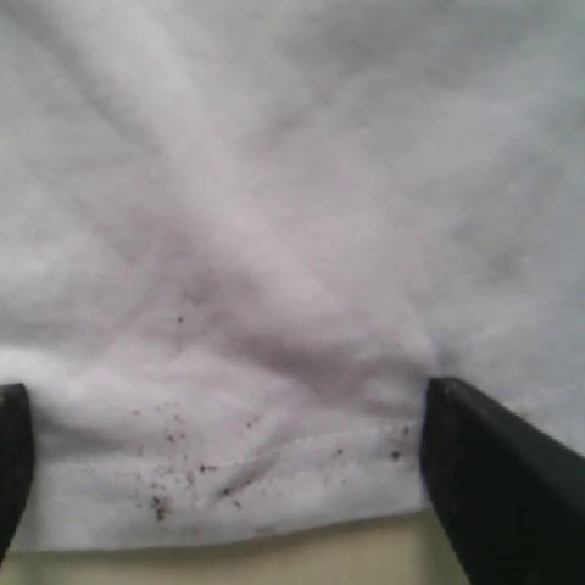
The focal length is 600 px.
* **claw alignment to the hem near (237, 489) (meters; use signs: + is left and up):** -0.001, -0.013
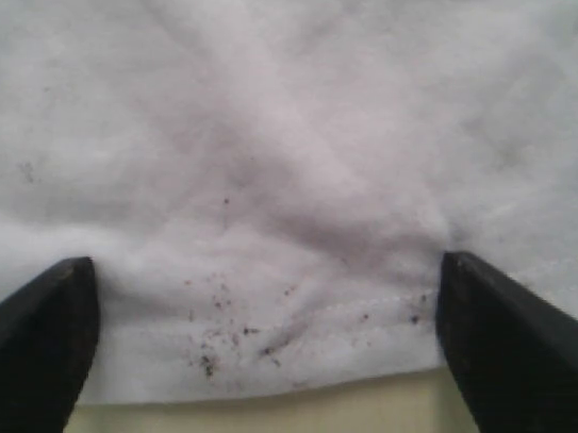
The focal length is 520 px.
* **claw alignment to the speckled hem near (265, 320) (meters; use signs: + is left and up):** +0.001, -0.007
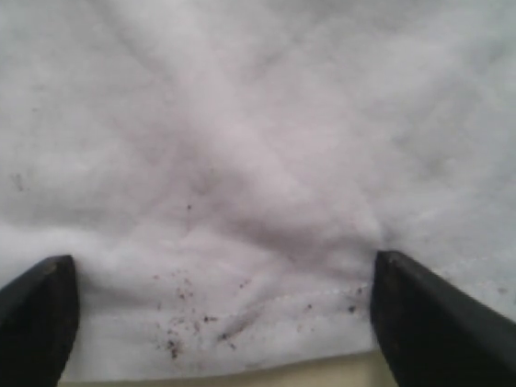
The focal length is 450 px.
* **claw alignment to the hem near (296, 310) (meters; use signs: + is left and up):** -0.019, -0.007
